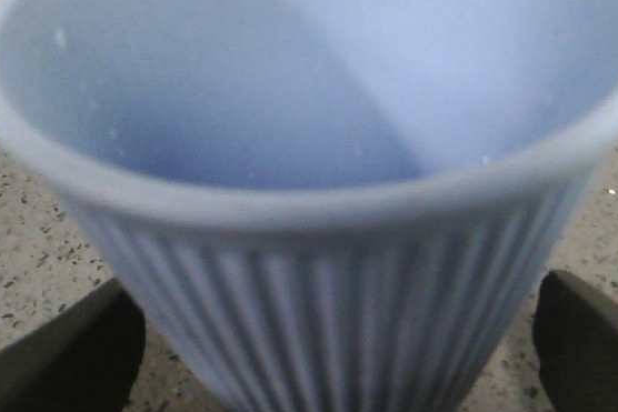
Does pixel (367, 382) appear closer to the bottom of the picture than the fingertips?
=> Yes
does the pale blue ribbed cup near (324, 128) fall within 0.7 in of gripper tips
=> No
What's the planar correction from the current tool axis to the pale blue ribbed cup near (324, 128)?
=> 0.2 in to the left, 1.3 in up
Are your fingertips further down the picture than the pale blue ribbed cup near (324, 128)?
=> Yes
